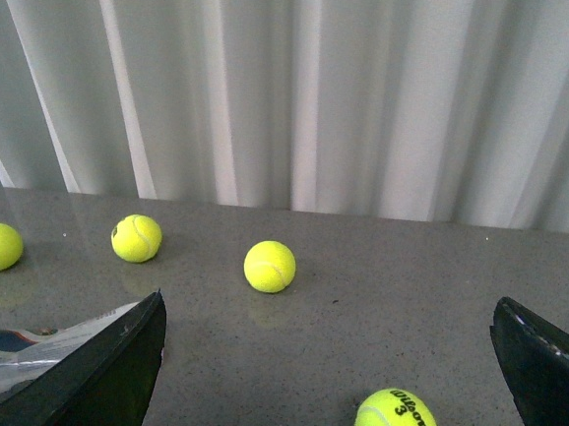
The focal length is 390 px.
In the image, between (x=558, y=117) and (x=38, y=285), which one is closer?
(x=38, y=285)

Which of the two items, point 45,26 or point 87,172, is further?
point 87,172

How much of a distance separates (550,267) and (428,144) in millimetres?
262

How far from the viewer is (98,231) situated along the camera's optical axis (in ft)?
2.109

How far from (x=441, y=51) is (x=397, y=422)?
483 mm

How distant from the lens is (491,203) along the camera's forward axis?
675mm

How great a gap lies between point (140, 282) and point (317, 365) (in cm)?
26.7

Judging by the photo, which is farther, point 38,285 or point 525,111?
point 525,111

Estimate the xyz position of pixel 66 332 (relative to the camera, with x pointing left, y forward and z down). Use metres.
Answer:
(0.248, 0.445, 0.136)

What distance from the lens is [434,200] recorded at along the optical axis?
2.235ft

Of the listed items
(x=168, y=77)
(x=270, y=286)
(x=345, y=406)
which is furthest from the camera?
(x=168, y=77)

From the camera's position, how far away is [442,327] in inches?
18.57

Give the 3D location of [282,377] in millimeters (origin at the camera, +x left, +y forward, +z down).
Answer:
(3, 409, 173)

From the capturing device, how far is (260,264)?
0.491m

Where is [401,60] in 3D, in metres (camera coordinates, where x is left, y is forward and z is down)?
(-0.172, 0.577, -0.226)

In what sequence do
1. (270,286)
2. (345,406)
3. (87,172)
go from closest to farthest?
(345,406) < (270,286) < (87,172)

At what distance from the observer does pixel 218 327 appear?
46.7 centimetres

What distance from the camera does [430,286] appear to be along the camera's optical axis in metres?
0.537

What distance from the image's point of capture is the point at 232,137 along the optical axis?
25.58 inches

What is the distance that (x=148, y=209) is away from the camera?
0.709 metres

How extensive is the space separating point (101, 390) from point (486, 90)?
0.667m

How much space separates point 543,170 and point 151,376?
718mm

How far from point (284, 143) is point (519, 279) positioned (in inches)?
16.46
